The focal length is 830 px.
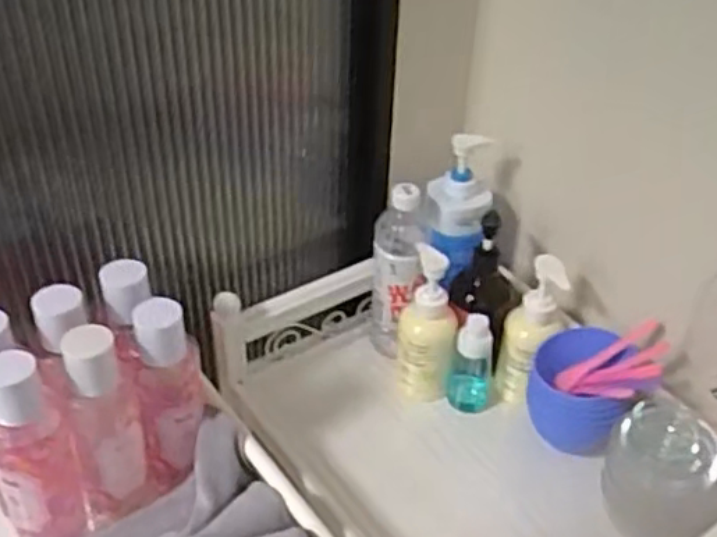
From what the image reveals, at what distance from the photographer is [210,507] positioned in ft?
2.381

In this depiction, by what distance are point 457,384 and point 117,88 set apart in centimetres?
45.6

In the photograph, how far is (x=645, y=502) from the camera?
0.725 m

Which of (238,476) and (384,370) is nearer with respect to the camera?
(238,476)

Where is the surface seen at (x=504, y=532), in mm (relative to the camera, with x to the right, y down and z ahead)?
(143, 258, 805)

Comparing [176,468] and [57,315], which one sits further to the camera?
[176,468]

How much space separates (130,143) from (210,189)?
0.157 metres

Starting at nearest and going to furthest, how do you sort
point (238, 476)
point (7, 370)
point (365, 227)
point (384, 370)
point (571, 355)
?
point (7, 370), point (238, 476), point (571, 355), point (384, 370), point (365, 227)

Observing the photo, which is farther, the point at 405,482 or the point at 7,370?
the point at 405,482

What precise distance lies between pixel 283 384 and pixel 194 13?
39.3cm

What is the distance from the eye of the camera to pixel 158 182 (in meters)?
0.849

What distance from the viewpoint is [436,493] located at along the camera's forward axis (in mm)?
844

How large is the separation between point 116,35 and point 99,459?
1.182 ft

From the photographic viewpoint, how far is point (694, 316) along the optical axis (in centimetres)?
75.6

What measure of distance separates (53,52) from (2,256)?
18.9cm

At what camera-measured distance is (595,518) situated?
772mm

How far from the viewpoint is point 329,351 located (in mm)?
929

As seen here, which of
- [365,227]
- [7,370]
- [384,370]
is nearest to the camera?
[7,370]

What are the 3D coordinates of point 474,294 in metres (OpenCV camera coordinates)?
(0.121, 0.027, 0.869)

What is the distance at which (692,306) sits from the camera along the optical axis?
76.1cm

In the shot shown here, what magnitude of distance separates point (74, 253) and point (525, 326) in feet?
1.460

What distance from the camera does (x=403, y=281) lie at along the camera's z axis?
858 millimetres

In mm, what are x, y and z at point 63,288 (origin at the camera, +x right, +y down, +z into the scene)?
(-249, 17, 712)
